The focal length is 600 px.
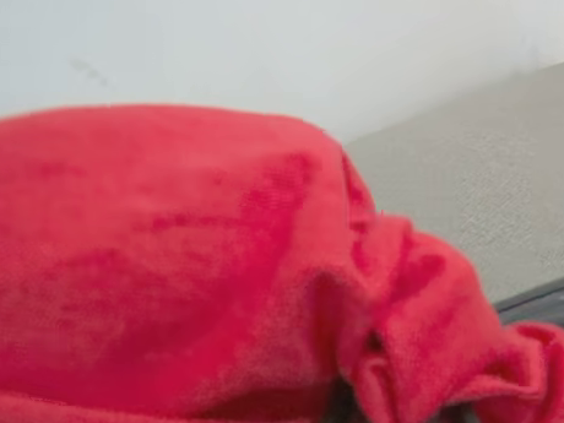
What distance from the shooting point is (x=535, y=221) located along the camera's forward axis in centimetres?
52.4

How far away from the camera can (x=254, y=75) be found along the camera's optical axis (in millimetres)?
763

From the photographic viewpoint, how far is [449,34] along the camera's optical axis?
3.366ft

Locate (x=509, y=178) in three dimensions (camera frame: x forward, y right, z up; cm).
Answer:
(59.4, 22.8, 3.6)

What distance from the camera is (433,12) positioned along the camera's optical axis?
97.6cm

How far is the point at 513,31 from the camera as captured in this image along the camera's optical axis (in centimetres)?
117.6

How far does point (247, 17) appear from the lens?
73.1 cm

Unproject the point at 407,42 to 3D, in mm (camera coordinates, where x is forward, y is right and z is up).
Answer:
(950, 193, 255)

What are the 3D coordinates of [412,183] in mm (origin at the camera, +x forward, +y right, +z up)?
(601, 130, 29)

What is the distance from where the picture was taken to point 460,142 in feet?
2.216

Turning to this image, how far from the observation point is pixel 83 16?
60.3cm

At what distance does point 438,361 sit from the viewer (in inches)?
3.51
